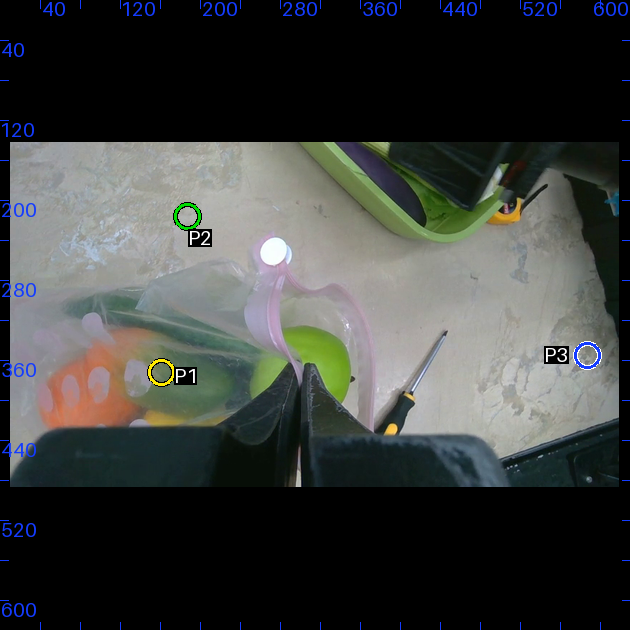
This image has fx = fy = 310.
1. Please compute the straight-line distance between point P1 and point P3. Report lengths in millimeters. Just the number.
579
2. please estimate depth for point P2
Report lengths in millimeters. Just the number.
340
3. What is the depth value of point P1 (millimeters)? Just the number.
255
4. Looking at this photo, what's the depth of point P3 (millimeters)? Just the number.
466
